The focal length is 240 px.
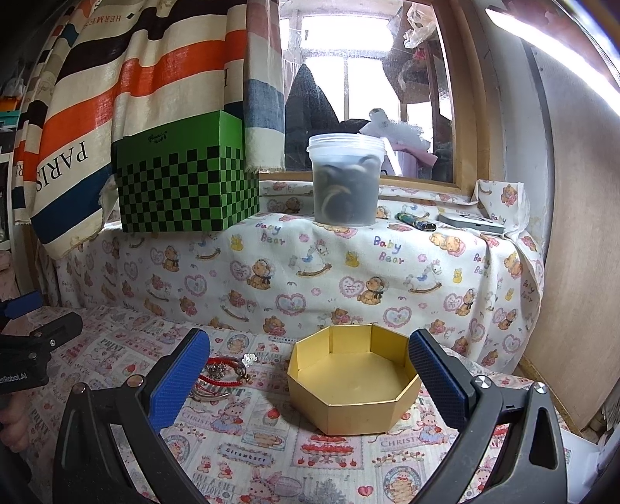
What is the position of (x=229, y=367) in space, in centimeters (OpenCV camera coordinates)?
(-9.1, 11.8, 23.7)

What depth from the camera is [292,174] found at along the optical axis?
38.1cm

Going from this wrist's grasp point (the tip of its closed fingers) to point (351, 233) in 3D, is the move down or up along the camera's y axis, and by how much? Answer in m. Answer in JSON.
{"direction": "up", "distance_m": 0.066}

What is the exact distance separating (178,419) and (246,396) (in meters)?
0.072

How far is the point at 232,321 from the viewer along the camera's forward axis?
1.004 feet

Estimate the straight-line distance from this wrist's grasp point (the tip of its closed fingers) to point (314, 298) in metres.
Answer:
0.149

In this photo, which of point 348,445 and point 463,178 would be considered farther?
point 463,178

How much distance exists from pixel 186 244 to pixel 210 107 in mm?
229

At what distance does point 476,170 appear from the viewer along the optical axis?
34.1cm

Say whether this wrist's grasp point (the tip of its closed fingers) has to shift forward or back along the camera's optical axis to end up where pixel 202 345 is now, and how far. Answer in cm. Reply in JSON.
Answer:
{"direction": "back", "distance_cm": 3.4}

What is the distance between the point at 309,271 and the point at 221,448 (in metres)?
0.203

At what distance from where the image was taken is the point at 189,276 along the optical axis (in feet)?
0.952

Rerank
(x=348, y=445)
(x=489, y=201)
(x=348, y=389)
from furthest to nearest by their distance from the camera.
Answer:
(x=489, y=201)
(x=348, y=389)
(x=348, y=445)

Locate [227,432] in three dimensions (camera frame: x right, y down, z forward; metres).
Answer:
(-0.069, 0.142, 0.151)

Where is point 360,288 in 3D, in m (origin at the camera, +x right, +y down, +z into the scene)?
(0.058, 0.031, 0.270)

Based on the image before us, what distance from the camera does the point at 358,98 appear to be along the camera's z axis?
1.534 ft

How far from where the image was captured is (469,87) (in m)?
0.289

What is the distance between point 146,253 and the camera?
28.6cm

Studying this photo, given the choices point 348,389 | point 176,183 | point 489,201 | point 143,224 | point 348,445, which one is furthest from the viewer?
point 489,201

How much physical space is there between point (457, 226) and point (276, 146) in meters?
0.259

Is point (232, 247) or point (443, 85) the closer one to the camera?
point (232, 247)

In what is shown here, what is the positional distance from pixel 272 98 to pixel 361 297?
27.5 cm

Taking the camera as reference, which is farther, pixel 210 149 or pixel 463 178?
pixel 463 178

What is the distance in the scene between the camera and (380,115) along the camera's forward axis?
0.393 m

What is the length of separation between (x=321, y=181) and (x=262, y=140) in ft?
0.297

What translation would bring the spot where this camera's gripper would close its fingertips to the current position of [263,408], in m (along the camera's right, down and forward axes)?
(-0.043, 0.097, 0.055)

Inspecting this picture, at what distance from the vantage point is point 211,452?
12.9cm
